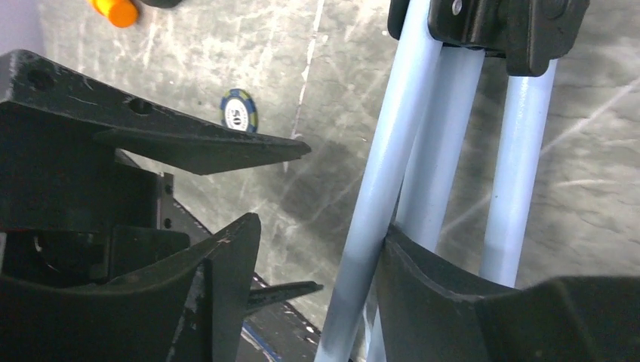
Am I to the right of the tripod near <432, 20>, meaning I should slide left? no
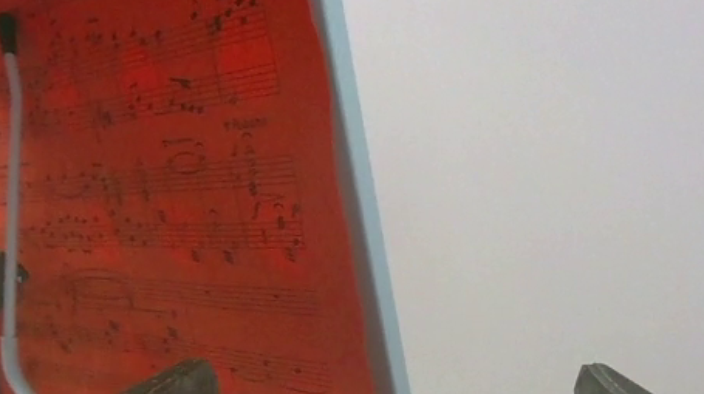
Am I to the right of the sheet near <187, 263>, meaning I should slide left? yes
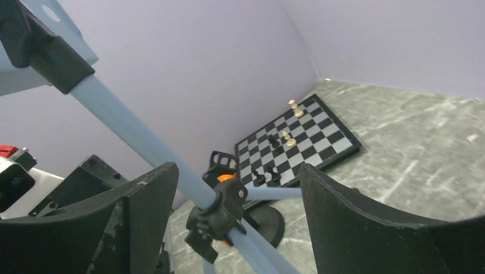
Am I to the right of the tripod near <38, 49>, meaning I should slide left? yes
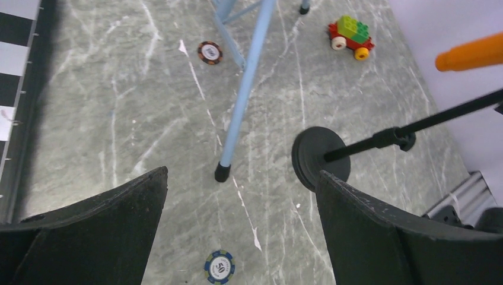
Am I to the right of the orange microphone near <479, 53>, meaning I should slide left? no
